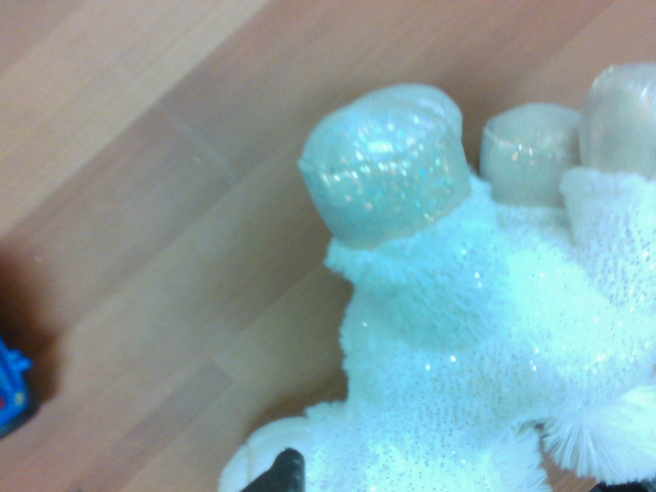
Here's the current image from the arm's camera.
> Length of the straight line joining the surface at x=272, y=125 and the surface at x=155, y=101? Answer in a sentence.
The segment joining the surface at x=272, y=125 and the surface at x=155, y=101 has a length of 42 millimetres.
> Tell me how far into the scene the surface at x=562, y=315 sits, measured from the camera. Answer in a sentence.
In this image, the depth of the surface at x=562, y=315 is roughly 167 millimetres.
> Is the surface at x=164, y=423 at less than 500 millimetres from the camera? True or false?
True
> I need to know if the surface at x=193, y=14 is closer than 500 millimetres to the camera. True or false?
True
